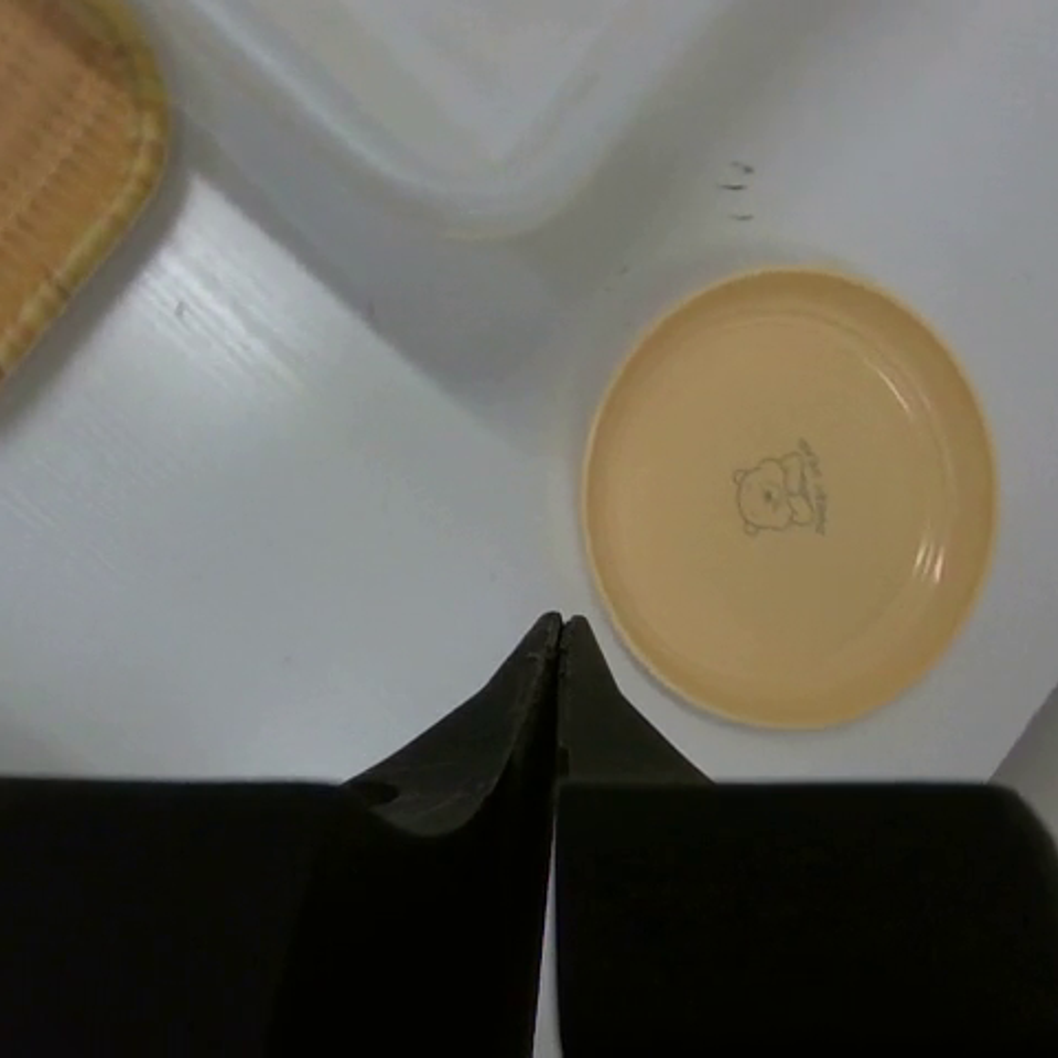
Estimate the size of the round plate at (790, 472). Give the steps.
Physical span ~ 20.2 cm
Opposite edges: (790, 270), (790, 726)
Span in the image = 726 - 270 = 456 px
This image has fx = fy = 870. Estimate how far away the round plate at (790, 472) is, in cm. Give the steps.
Distance from the camera = focal length * physical span / span in the image = 870 * 20.2 / 456 = 38.5 cm
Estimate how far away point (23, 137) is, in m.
0.30
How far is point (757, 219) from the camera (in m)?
0.39
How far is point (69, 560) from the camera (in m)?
0.32
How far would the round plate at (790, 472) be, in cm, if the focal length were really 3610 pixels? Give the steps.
Distance from the camera = focal length * physical span / span in the image = 3610 * 20.2 / 456 = 159.9 cm
